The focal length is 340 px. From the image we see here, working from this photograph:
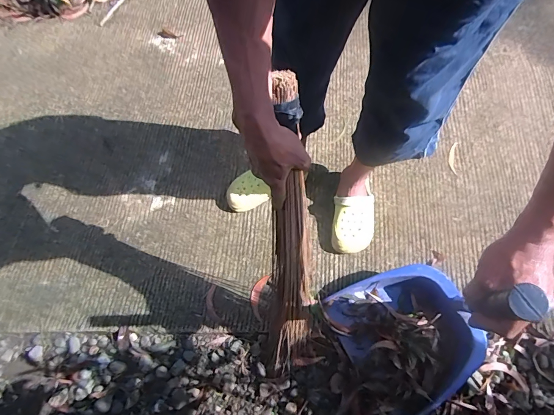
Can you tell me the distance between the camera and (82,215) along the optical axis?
1.040 meters

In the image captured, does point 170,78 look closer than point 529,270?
No

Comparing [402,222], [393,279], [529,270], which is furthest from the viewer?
[402,222]

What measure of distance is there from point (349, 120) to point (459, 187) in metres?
0.387

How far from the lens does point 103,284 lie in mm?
939

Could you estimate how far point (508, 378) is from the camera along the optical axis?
29.19 inches

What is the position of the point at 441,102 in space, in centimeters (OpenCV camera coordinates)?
(29.3, -18.5, 60.1)

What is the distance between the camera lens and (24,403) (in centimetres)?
86.2

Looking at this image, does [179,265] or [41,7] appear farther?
[41,7]

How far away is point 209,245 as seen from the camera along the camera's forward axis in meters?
0.948

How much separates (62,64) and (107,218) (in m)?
0.685

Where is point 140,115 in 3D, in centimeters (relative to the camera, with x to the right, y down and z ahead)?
(-45.2, -30.6, 117.8)

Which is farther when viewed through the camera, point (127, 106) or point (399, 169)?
point (127, 106)

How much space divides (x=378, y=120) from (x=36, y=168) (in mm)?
1068

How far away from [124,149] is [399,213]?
0.866m

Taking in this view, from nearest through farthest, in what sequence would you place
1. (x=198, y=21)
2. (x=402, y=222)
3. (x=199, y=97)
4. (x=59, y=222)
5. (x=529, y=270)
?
1. (x=529, y=270)
2. (x=402, y=222)
3. (x=59, y=222)
4. (x=199, y=97)
5. (x=198, y=21)

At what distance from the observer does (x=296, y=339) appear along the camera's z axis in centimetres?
72.8

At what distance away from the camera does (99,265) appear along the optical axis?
95.6 cm

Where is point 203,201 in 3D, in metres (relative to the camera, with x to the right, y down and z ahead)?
(-0.211, -0.018, 1.012)

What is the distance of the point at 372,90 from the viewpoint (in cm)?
66.1

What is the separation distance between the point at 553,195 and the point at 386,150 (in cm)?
42.6

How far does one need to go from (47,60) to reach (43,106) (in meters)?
0.220

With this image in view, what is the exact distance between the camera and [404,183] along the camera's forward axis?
0.989 meters
